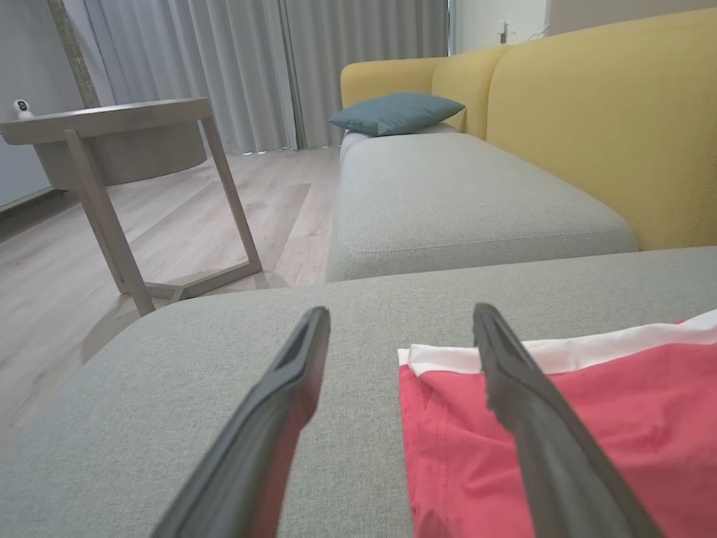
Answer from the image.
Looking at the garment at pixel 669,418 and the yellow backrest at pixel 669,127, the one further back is the yellow backrest.
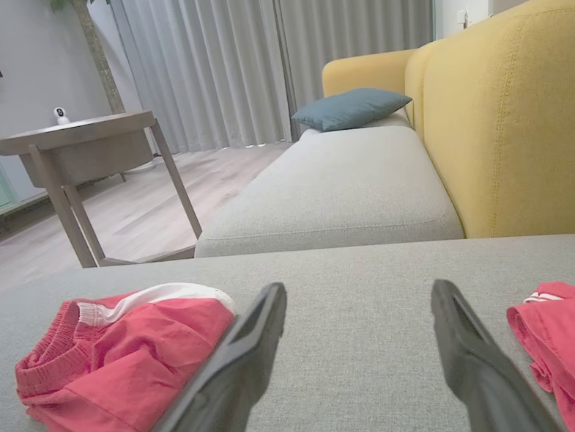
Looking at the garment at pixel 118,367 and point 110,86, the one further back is point 110,86.
